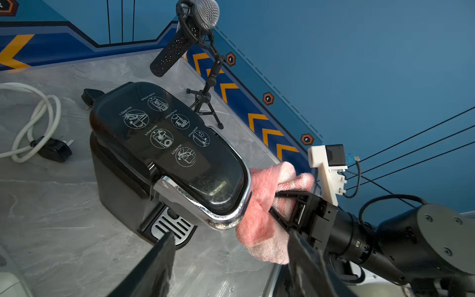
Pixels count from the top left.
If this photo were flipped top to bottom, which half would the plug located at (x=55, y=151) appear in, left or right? Left.
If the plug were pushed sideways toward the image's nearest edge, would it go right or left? Left.
